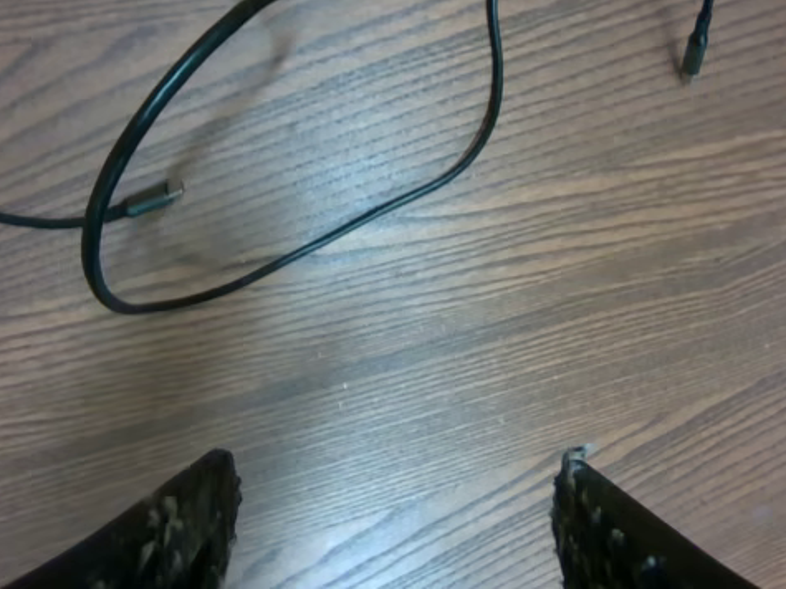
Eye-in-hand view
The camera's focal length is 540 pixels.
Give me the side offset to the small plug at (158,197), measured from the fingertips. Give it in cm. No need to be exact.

left by 12 cm

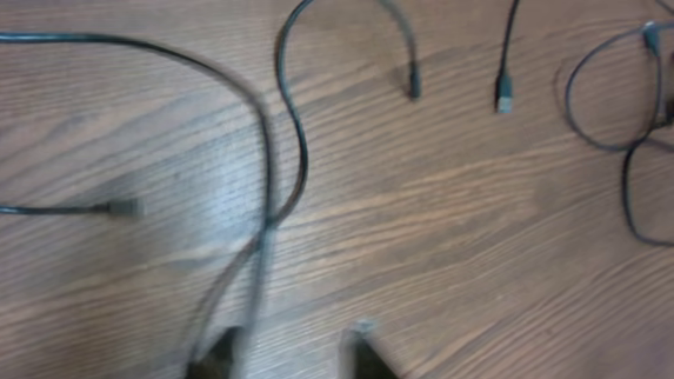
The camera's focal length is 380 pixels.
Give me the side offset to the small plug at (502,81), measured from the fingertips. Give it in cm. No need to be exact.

right by 22 cm

